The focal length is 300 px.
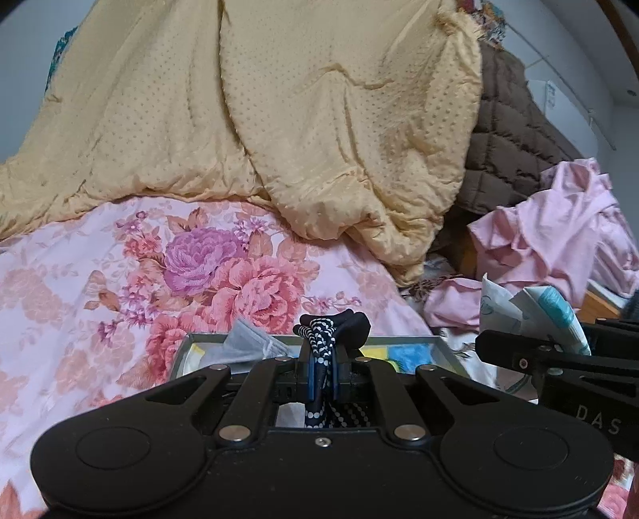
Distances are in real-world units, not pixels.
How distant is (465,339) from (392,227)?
25.1cm

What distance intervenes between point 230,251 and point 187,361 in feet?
0.667

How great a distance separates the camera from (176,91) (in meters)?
0.530

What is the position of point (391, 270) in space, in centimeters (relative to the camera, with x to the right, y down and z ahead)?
(13.8, -1.2, 59.6)

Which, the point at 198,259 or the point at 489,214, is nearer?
the point at 198,259

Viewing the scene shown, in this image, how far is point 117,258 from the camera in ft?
1.205

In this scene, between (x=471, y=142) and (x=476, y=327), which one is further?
(x=471, y=142)

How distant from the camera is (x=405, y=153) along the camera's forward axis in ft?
1.993

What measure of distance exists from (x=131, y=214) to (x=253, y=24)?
62.0 cm

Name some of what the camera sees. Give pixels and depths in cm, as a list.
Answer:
- dark blue dotted sock [322, 339]: 13.7 cm
- grey shallow tray [399, 339]: 41.4 cm
- brown quilted cover [511, 140]: 52.7 cm
- grey cloth [248, 345]: 31.8 cm
- yellow dotted quilt [280, 120]: 61.3 cm
- floral bedspread [120, 280]: 35.4 cm

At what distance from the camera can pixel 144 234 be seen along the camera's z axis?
0.414m

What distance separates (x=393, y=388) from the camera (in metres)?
0.082

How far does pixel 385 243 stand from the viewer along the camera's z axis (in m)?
0.524

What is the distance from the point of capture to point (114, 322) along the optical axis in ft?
1.019

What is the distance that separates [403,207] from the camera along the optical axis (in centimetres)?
55.6

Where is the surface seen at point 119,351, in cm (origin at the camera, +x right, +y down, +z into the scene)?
(-24.6, 9.1, 29.1)

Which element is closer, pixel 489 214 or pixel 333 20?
pixel 489 214

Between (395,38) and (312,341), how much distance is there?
0.964 meters
